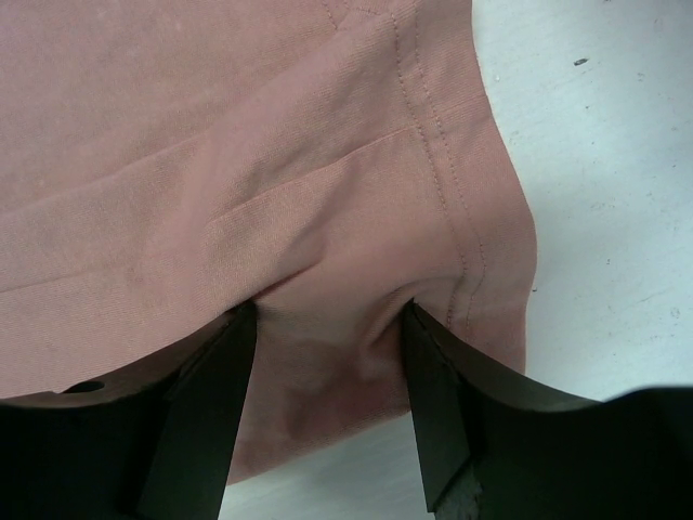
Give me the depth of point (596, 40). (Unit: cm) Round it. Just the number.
14

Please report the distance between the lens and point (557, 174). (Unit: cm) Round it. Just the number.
15

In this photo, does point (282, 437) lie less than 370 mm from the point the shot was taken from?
yep

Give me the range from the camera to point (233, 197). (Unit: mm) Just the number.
141

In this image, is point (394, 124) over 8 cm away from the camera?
yep

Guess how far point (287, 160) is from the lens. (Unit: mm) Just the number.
140

